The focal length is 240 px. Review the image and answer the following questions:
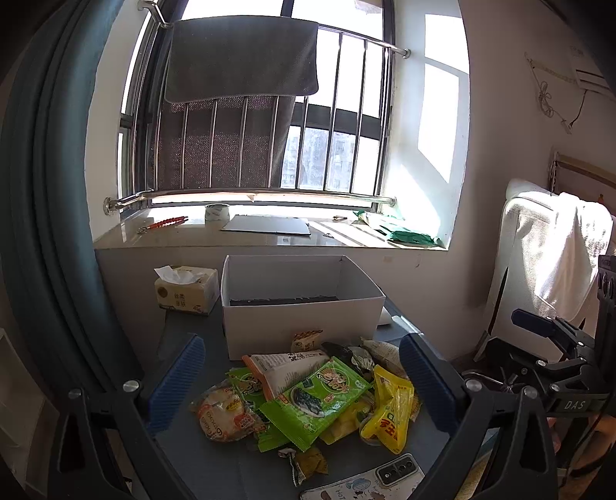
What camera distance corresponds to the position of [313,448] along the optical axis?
0.740 ft

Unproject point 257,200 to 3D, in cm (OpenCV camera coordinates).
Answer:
(-20.5, -29.8, 102.0)

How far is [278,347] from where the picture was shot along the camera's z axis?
403 mm

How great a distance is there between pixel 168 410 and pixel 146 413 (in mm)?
12

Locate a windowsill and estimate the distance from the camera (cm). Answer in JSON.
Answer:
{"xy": [269, 239], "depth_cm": 65.8}

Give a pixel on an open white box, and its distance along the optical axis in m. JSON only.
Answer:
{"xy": [303, 319], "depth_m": 0.389}

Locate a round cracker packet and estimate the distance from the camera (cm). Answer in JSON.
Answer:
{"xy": [221, 414], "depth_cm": 25.3}

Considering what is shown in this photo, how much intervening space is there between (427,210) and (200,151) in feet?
3.207

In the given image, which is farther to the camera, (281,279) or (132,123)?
(132,123)

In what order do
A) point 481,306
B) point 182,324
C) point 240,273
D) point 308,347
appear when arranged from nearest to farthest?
point 308,347
point 182,324
point 240,273
point 481,306

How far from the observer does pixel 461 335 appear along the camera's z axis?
1.041 metres

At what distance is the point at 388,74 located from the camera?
88.1 centimetres

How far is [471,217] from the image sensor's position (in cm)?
72.0

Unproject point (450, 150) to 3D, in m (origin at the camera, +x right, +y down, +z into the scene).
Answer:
(0.552, -0.435, 0.684)

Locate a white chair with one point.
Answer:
(521, 256)

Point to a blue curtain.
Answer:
[50,230]

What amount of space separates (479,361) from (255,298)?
1.499 metres

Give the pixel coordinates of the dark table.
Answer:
(216, 465)

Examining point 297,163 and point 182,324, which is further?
point 297,163

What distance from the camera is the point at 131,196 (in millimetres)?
739

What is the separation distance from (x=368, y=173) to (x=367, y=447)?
1.148 meters

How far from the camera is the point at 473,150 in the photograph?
23.81 inches

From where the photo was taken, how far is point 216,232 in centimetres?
68.3
